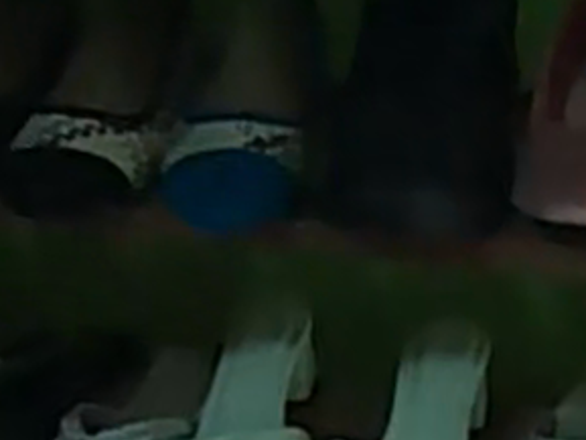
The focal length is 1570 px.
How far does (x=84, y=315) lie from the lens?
112.0 cm

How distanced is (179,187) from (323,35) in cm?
18.2

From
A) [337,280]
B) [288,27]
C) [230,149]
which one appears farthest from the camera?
[337,280]

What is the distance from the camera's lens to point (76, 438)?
1.005m

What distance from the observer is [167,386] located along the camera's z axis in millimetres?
1125

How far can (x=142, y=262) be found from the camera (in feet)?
3.693

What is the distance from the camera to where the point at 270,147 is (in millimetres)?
820

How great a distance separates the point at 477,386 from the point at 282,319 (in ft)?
0.528

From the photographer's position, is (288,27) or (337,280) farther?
(337,280)

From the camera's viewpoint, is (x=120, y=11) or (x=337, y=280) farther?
(x=337, y=280)

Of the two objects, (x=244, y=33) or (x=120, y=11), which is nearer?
(x=244, y=33)

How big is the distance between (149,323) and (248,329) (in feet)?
0.263

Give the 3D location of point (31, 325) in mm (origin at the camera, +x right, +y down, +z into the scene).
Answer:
(-184, 74, 1109)

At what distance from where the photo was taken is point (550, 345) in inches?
48.05

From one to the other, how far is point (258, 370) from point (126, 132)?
0.250 metres

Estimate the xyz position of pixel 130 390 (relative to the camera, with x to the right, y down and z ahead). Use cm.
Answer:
(-11.5, 12.1, 111.8)

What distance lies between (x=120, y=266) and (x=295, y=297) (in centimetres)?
12.9

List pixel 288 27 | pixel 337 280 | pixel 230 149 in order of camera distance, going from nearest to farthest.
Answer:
pixel 230 149 < pixel 288 27 < pixel 337 280

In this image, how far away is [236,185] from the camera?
81.9cm

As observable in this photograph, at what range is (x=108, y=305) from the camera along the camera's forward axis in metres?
1.127

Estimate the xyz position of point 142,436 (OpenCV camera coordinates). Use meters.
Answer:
(-0.097, 0.141, 1.016)

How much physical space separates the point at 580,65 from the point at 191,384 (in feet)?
1.249

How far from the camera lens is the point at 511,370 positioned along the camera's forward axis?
1.214m
